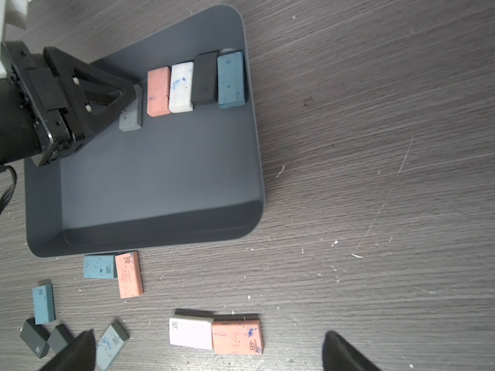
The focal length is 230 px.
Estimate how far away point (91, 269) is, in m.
0.27
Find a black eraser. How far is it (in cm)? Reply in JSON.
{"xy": [204, 71], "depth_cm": 22.9}
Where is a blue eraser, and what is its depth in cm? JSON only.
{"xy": [230, 62], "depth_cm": 22.1}
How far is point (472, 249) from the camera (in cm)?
16.2
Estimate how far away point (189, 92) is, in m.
0.23
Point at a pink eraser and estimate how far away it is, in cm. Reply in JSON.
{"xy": [158, 75], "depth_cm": 24.7}
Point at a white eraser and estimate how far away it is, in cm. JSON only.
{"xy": [181, 70], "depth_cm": 23.8}
